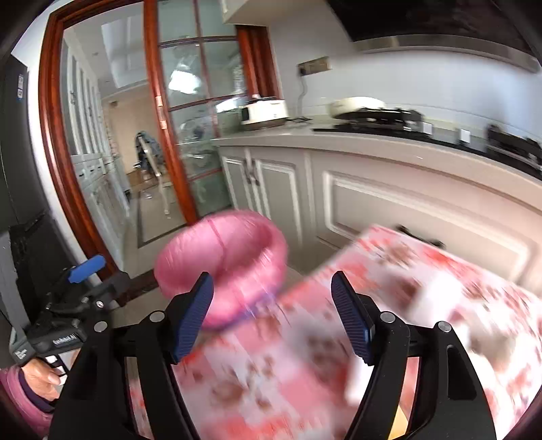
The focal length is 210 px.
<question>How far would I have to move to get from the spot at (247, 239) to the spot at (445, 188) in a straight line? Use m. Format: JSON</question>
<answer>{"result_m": 0.45}</answer>
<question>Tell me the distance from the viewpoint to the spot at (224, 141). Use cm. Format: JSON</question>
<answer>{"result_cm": 102}</answer>
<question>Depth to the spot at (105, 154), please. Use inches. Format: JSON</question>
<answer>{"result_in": 82}</answer>
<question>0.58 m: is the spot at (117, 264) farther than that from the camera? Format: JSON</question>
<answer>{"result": true}</answer>
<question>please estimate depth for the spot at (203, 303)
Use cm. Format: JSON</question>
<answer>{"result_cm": 10}</answer>
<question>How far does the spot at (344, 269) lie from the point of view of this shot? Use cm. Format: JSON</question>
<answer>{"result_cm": 37}</answer>
